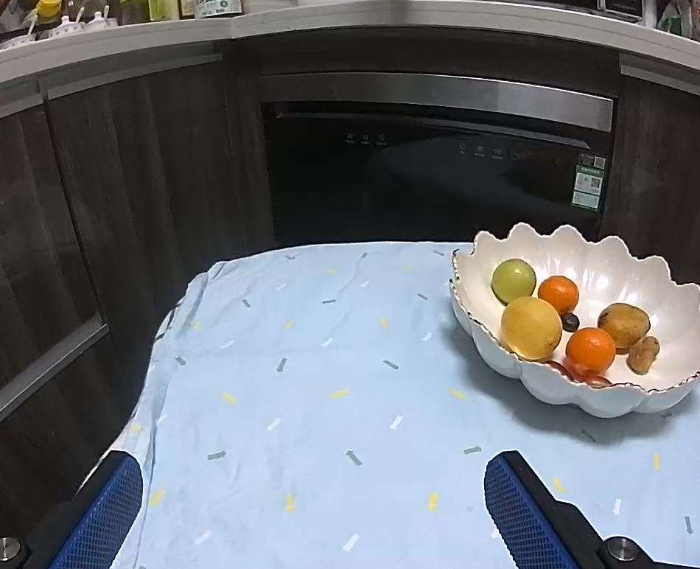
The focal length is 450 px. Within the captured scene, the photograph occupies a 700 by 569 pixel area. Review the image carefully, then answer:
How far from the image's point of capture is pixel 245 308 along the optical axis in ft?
1.577

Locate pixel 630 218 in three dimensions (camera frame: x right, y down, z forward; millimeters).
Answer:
(435, -111, 601)

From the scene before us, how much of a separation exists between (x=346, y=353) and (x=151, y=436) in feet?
0.625

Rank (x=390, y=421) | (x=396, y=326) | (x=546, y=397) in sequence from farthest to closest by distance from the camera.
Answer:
1. (x=396, y=326)
2. (x=390, y=421)
3. (x=546, y=397)

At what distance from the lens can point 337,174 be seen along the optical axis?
782mm

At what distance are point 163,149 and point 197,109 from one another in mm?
102

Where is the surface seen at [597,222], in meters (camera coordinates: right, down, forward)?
(0.387, -0.103, 0.628)

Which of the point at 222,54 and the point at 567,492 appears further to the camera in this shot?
the point at 222,54

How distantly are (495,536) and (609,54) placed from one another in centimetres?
61.6

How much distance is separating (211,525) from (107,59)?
0.574 metres

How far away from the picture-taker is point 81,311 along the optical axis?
54.7 cm

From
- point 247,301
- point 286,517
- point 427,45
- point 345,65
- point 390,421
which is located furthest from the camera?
point 345,65

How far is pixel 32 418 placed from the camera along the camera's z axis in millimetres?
476

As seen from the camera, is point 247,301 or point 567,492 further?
point 247,301

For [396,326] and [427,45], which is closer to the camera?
[396,326]

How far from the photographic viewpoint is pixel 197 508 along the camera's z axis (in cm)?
26.7

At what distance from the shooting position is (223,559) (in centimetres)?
23.5

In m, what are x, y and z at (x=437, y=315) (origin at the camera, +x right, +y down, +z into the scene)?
(0.091, 0.032, 0.466)

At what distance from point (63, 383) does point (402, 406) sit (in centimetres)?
47.4

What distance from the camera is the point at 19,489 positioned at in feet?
1.477

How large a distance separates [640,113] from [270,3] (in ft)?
2.475

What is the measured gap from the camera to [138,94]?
563 mm

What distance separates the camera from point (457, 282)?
0.414m
